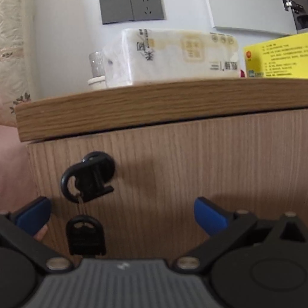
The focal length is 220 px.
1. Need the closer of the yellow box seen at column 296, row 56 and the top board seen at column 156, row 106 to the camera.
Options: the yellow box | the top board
the top board
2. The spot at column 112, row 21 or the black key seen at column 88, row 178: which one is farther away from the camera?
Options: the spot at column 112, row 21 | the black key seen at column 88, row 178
the spot at column 112, row 21
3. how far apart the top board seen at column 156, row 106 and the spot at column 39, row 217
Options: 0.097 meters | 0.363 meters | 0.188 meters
0.097 meters
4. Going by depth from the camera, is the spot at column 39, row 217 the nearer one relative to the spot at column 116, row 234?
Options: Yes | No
Yes
